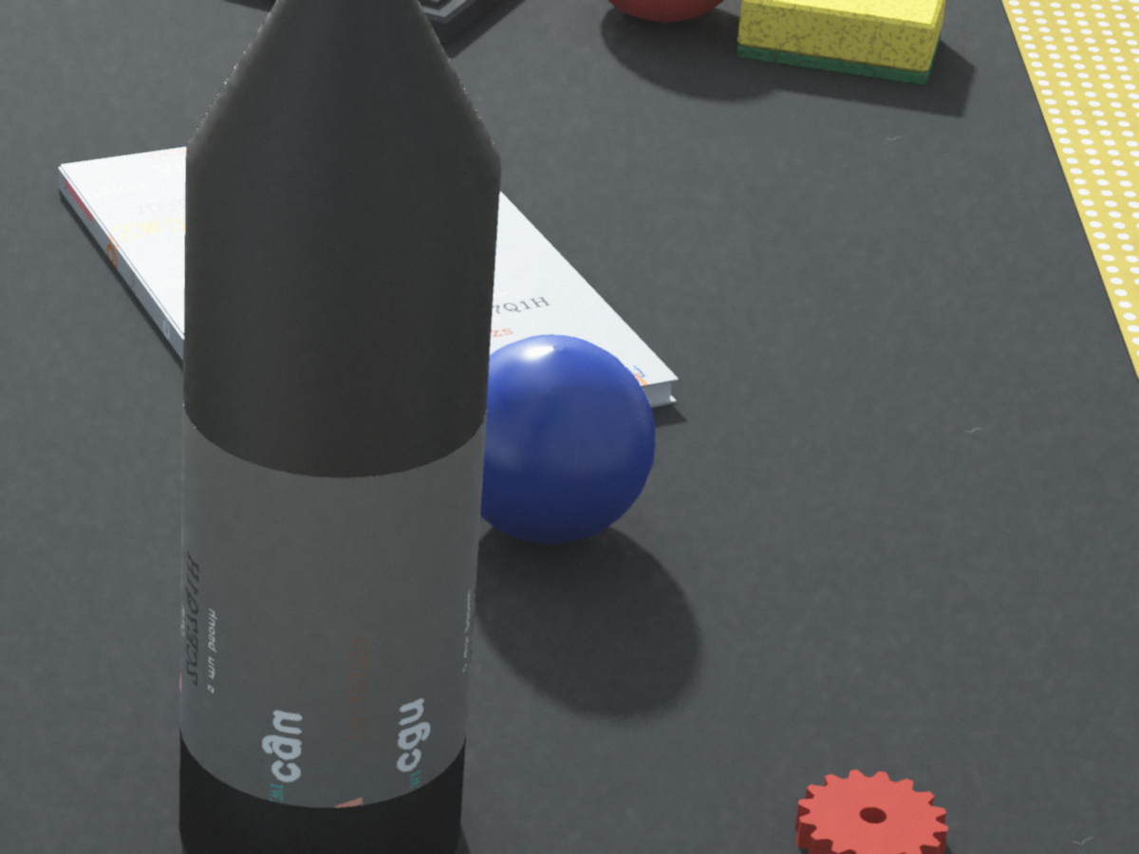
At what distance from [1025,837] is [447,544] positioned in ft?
0.754

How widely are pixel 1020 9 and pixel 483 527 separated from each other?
2.670 metres

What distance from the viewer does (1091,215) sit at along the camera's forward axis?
334.3cm

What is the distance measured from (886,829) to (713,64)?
0.592 m

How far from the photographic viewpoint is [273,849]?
100.7cm

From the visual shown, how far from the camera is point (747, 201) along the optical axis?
57.01 inches

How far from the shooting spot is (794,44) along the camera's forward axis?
1.565 m

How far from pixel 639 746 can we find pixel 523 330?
25.9cm

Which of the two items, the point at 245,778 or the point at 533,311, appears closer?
the point at 245,778

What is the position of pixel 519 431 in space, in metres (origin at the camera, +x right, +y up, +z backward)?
(-0.017, -0.001, -1.158)

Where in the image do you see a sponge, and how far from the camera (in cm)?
(845, 36), 155.8 cm

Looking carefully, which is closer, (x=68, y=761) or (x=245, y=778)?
(x=245, y=778)

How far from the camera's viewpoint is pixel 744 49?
1.572 metres

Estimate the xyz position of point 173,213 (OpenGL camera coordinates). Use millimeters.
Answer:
(-163, 88, -1380)

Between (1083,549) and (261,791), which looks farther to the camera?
(1083,549)

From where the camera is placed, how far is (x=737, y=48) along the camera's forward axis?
1585mm

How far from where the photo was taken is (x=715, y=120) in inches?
59.69

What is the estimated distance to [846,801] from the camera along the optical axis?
1.067 metres
